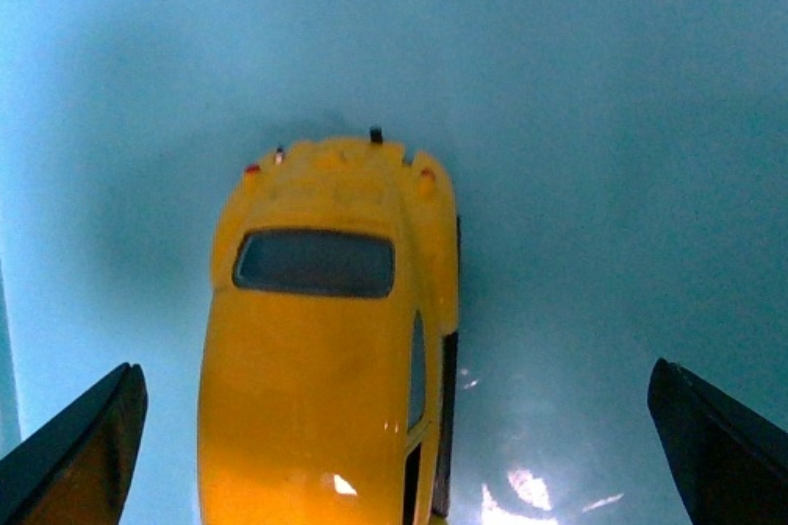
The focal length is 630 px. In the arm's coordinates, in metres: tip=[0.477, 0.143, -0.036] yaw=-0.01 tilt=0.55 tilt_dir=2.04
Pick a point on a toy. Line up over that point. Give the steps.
Toy: pixel (329, 371)
Spot straight below the gripper: (385, 368)
Offset right in the image ≈ -0.006 m
Offset up in the image ≈ 0.002 m
Image right, in the arm's axes = (cos(yaw), sin(yaw)) = (cos(-0.01), sin(-0.01)) = (1.000, -0.010)
Image up, in the arm's axes = (-sin(yaw), cos(yaw)) = (0.010, 1.000)
Move = offset right × image right + offset up × image up = -0.006 × (1.000, -0.010) + 0.002 × (0.010, 1.000) = (-0.006, 0.002) m
New position = tip + move = (0.477, 0.143) + (-0.006, 0.002) = (0.471, 0.145) m
Length of the move = √((-0.006)² + 0.002²) = 0.006 m
Lined up to begin with (within 0.02 m)? 0.006 < 0.02, so yes
